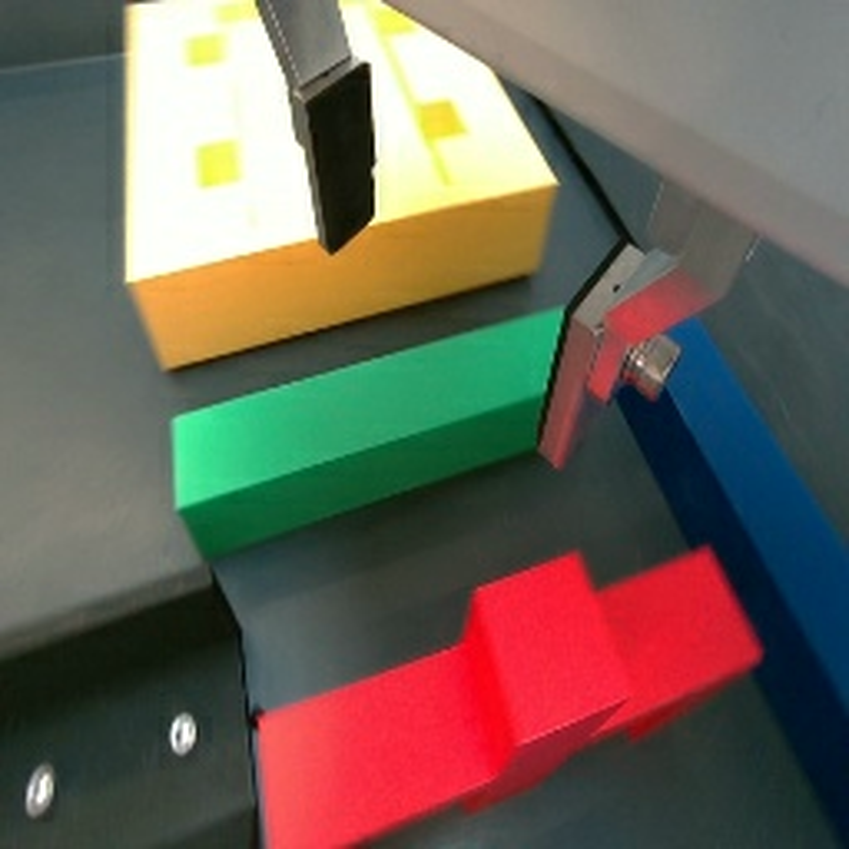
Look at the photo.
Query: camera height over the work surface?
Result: 8.9 inches
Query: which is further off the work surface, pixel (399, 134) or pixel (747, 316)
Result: pixel (399, 134)
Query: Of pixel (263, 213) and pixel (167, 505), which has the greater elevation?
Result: pixel (263, 213)
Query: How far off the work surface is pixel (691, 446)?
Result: 1.3 inches
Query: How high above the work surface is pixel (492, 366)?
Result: 1.4 inches
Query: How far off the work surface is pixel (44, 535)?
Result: 0.0 inches
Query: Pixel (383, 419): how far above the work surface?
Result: 1.4 inches
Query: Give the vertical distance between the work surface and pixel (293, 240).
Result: 2.1 inches
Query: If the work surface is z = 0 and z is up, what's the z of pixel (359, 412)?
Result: 1.4 inches
